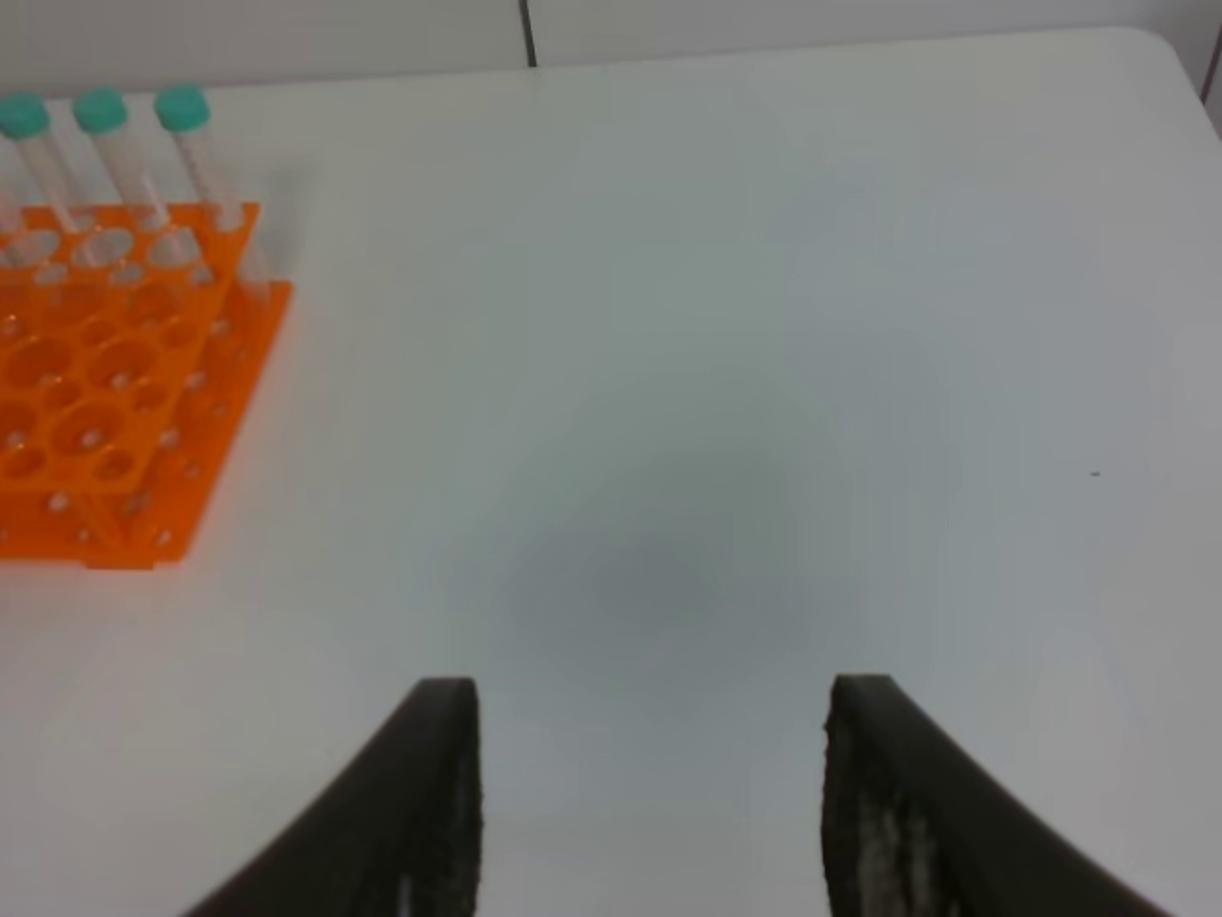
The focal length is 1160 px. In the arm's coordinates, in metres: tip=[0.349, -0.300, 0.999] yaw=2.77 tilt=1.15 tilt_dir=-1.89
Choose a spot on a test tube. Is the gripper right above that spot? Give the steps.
Test tube: at (100, 113)
Where the gripper would land: below the image
Error right in the image ≈ -0.214 m
Error up in the image ≈ 0.370 m
Image right, in the arm's axes = (cos(yaw), sin(yaw)) = (cos(2.77), sin(2.77)) = (-0.932, 0.363)
Image up, in the arm's axes = (-sin(yaw), cos(yaw)) = (-0.363, -0.932)
Move = error right × image right + error up × image up = -0.214 × (-0.932, 0.363) + 0.370 × (-0.363, -0.932) = (0.065, -0.423) m
New position = tip + move = (0.349, -0.300) + (0.065, -0.423) = (0.414, -0.723) m
Distance to move = √(0.065² + (-0.423)²) = 0.428 m
Lined up (within 0.02 m)? 0.428 ≥ 0.02, so no
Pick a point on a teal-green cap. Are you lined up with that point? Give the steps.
Teal-green cap: at (180, 106)
Where the gripper would land: below the image
Error right in the image ≈ -0.179 m
Error up in the image ≈ 0.367 m
Image right, in the arm's axes = (cos(yaw), sin(yaw)) = (cos(2.77), sin(2.77)) = (-0.932, 0.363)
Image up, in the arm's axes = (-sin(yaw), cos(yaw)) = (-0.363, -0.932)
Move = error right × image right + error up × image up = -0.179 × (-0.932, 0.363) + 0.367 × (-0.363, -0.932) = (0.034, -0.407) m
New position = tip + move = (0.349, -0.300) + (0.034, -0.407) = (0.383, -0.707) m
Distance to move = √(0.034² + (-0.407)²) = 0.408 m
Lined up (within 0.02 m)? 0.408 ≥ 0.02, so no
